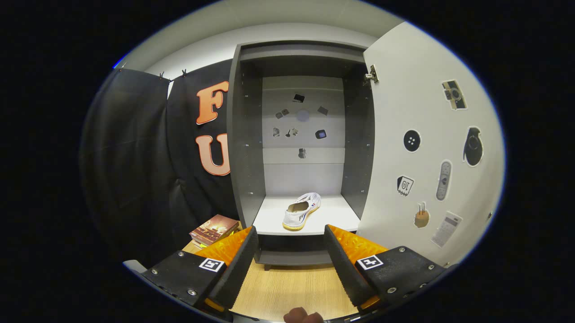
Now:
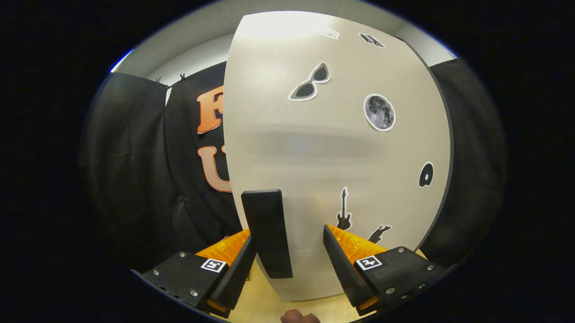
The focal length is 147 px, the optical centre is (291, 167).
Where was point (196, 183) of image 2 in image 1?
[192, 168]
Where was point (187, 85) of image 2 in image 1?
[188, 80]
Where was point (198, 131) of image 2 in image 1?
[197, 122]
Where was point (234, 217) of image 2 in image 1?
[225, 199]
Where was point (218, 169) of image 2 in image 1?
[213, 156]
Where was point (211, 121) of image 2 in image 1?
[209, 114]
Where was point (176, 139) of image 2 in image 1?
[176, 128]
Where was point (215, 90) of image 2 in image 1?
[214, 87]
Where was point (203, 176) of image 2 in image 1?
[199, 162]
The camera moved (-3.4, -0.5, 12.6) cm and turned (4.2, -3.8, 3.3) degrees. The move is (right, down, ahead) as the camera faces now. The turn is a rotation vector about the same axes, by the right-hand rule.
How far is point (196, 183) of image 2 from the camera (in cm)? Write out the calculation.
Same point in image 1: (192, 168)
Lens distortion: too large to triangulate
Depth by eye ≈ 76.8 cm
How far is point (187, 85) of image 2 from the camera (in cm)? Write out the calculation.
Same point in image 1: (188, 80)
Lens distortion: too large to triangulate
Depth by eye ≈ 71.0 cm
